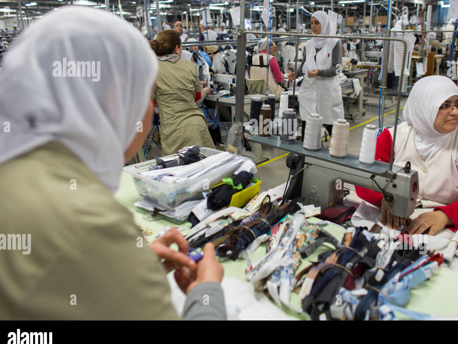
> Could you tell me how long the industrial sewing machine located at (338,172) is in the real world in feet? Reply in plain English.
That's around 2.0 feet.
